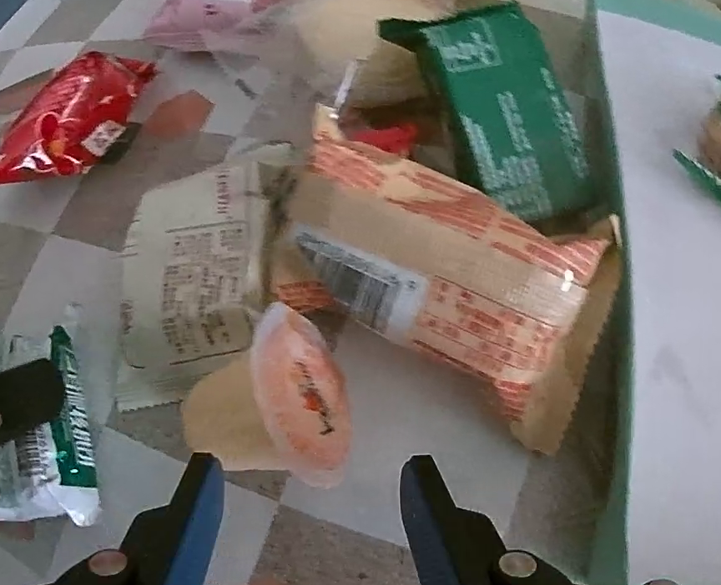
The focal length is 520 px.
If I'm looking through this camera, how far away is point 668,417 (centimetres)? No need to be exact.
14

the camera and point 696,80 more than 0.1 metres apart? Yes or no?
yes

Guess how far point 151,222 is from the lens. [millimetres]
159

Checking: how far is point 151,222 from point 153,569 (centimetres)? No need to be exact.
12

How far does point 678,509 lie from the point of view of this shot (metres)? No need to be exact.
0.12

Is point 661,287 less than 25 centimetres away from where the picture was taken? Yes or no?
yes

